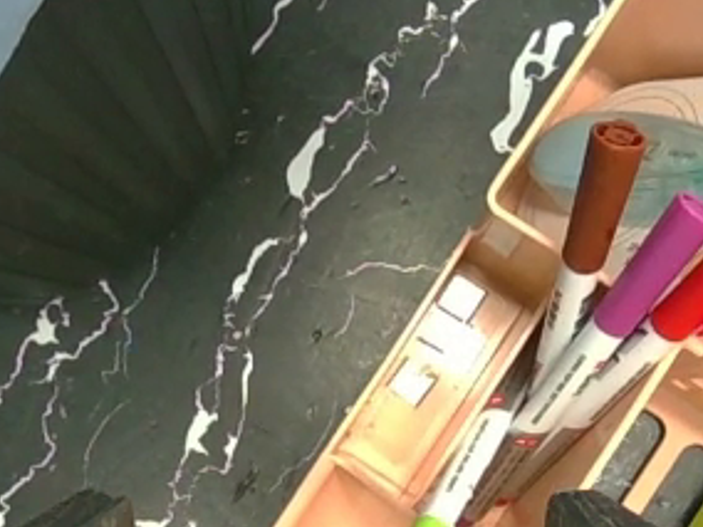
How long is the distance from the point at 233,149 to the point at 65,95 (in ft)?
0.536

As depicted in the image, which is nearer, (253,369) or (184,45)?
(184,45)

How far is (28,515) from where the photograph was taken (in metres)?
0.337

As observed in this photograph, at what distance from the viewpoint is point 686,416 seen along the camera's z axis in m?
0.329

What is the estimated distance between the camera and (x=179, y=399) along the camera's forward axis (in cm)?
34.1

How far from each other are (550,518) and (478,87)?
236 millimetres

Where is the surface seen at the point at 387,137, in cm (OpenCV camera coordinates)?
(1.3, -4.4, 35.2)

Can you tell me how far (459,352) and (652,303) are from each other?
9.7 centimetres

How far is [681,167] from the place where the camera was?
0.260 metres

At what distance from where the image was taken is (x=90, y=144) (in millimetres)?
219

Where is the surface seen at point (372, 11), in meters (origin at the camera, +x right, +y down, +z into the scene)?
(0.008, -0.089, 0.359)

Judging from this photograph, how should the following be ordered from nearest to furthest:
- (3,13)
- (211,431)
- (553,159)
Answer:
(3,13) < (553,159) < (211,431)

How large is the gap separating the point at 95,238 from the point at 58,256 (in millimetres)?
13

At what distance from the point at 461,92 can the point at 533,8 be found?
1.55 inches

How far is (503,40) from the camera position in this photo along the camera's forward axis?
0.356 meters

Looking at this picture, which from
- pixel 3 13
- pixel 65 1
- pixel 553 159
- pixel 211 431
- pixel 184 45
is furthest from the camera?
pixel 211 431

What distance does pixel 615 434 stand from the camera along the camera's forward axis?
9.92 inches

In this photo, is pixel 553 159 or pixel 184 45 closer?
pixel 184 45

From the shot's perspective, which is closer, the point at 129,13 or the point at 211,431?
the point at 129,13

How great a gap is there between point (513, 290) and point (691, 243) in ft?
0.334

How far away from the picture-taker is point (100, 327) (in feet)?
1.136

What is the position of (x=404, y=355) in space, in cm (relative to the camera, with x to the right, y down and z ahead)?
(1.8, 3.1, 32.8)

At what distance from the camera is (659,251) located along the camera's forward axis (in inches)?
9.11
